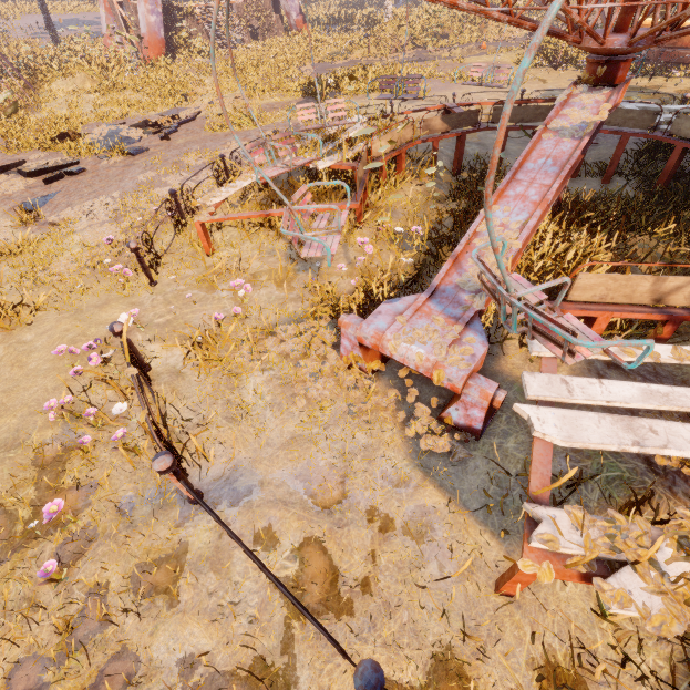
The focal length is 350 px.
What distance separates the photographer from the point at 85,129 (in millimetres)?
13892

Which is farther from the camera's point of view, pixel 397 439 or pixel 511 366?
pixel 511 366

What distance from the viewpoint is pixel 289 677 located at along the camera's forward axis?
241 cm

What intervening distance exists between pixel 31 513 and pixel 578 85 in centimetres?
821

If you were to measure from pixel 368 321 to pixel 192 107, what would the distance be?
61.2 ft

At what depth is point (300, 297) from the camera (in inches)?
210

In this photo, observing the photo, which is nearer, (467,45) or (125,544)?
(125,544)

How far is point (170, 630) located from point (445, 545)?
7.18 feet

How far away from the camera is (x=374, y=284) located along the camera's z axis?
5.02 m

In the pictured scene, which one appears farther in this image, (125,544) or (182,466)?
(182,466)

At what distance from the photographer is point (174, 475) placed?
291cm

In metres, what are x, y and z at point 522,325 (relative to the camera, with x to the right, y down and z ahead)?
(2.22, -0.25, 4.45)

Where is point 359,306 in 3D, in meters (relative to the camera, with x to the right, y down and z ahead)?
(0.20, -0.54, 4.89)

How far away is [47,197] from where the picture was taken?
9.64 metres

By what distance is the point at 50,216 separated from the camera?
883 cm

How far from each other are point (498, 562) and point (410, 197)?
623 cm

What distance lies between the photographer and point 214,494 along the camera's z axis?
331 centimetres

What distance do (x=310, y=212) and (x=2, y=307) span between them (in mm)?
4699

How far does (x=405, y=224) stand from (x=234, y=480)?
17.6 feet

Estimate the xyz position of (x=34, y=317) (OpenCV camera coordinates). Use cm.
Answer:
(-474, -42, 539)

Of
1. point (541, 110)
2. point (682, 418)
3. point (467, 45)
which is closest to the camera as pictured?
point (682, 418)

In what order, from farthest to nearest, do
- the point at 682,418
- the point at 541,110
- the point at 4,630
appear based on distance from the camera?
the point at 541,110 > the point at 682,418 > the point at 4,630

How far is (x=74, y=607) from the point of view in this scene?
9.03 ft
